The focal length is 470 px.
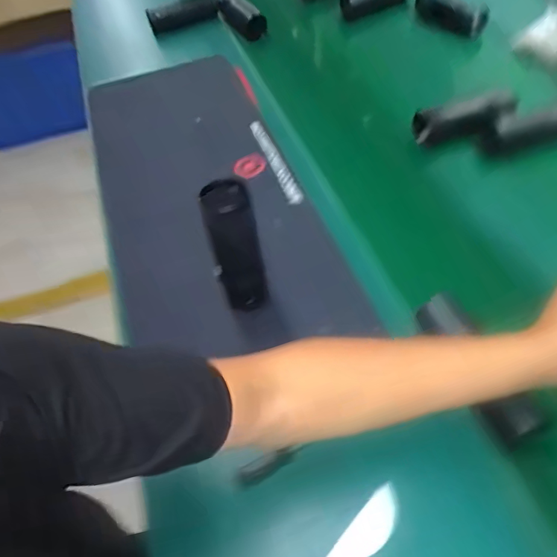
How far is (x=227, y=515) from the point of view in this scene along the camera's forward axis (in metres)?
0.509

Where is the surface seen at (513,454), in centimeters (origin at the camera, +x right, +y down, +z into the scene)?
(23.3, 17.4, 46.6)

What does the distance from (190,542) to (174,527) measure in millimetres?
23

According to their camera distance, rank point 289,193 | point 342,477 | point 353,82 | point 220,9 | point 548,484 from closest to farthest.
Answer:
point 548,484, point 342,477, point 289,193, point 220,9, point 353,82

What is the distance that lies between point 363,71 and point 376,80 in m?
0.072

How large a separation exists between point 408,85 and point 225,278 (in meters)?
1.101

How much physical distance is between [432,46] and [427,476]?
1.133 m

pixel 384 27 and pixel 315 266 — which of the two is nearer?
pixel 315 266

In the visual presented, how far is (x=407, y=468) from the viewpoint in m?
0.498

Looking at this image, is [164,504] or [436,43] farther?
[436,43]

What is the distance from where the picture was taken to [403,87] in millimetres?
1397

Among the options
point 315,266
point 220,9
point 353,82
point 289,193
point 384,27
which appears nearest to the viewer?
point 289,193

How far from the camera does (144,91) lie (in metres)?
0.970

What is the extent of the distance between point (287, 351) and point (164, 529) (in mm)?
277

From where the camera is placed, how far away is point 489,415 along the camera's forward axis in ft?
1.564

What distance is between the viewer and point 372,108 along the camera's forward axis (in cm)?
149.4

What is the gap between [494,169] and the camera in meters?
0.807

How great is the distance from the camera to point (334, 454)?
516mm

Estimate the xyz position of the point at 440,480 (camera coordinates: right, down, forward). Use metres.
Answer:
(0.168, 0.209, 0.487)

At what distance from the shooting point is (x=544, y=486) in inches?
17.81

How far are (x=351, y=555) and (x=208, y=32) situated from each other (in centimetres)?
110.9

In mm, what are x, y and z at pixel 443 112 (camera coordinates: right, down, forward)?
(278, -280, 793)
